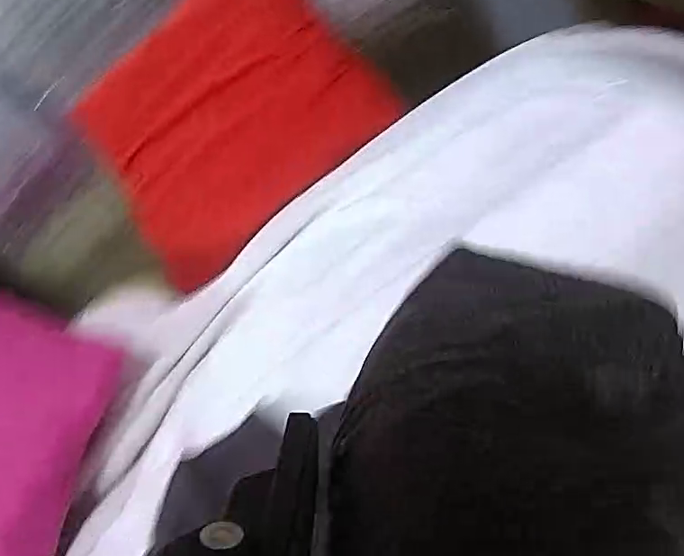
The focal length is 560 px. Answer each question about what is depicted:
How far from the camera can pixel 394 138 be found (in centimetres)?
62.7

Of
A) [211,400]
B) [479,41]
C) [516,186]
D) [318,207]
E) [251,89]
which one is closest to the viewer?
[516,186]

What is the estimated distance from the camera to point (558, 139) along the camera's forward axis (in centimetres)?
45.9

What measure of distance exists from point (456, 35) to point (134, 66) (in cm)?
54.3

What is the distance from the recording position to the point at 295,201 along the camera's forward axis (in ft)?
2.173

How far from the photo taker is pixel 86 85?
81.9 centimetres

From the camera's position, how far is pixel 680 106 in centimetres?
39.1

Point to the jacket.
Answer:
[523, 441]

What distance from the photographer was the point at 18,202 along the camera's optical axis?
901 mm

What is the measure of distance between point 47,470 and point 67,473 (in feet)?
0.072

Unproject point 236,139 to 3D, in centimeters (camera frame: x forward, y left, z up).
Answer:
(72.1, 14.1, 18.5)

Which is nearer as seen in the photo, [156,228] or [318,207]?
[318,207]

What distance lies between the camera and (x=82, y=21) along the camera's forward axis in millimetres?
754

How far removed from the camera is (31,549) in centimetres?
46.2

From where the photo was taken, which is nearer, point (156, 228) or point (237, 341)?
point (237, 341)

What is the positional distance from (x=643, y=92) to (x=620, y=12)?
54.9cm

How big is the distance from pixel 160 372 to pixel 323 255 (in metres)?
0.224

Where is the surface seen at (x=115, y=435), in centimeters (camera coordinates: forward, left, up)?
(56.4, 25.0, -17.5)
